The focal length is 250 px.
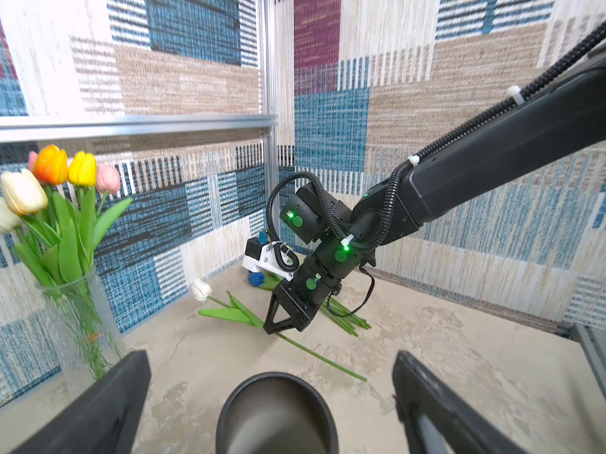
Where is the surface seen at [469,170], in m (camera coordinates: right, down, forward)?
(0.160, -0.053, 0.273)

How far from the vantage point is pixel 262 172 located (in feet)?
2.708

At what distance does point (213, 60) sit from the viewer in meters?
0.576

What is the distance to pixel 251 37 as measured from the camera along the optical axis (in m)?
0.665

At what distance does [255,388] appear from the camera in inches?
7.02

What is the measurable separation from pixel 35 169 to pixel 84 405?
1.151 ft

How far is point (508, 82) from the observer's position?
51.3cm

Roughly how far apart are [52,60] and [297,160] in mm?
584

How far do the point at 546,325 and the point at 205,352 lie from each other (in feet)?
2.268

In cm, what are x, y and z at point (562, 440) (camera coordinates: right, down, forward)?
(32.4, 25.2, 38.2)

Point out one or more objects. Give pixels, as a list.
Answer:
- white tulip (201, 289)
- glass vase (84, 326)

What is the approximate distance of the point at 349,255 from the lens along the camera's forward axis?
0.351 meters

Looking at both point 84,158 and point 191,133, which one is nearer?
point 84,158

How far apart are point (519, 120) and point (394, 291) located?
0.467 meters

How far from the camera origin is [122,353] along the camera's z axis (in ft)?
1.231

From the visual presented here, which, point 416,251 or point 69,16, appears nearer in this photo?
point 69,16

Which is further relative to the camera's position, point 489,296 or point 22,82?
point 489,296

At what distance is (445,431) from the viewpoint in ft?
0.257
